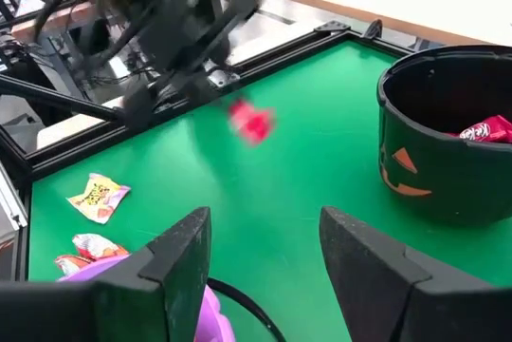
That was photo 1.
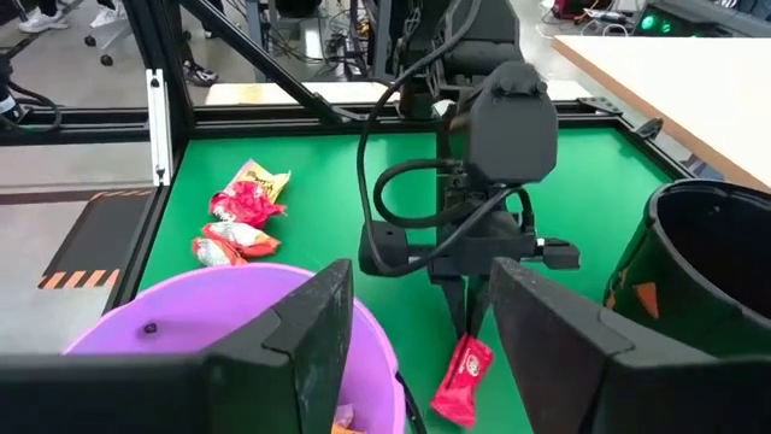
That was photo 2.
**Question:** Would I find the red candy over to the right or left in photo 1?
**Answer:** right

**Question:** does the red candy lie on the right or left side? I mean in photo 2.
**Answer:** left

